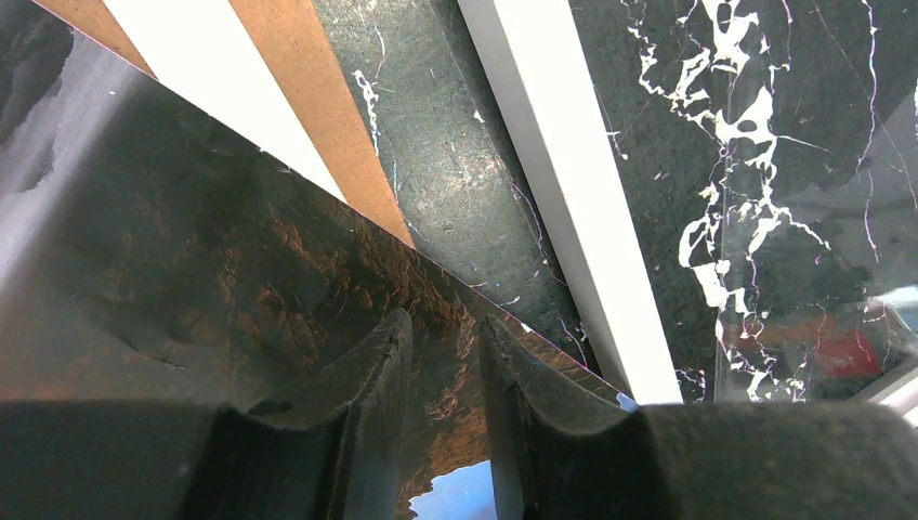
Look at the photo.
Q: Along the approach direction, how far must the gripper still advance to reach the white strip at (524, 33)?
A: 1.6in
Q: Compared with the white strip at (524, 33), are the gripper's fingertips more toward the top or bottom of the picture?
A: bottom
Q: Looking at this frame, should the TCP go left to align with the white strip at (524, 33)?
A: no
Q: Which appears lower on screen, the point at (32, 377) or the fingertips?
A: the point at (32, 377)
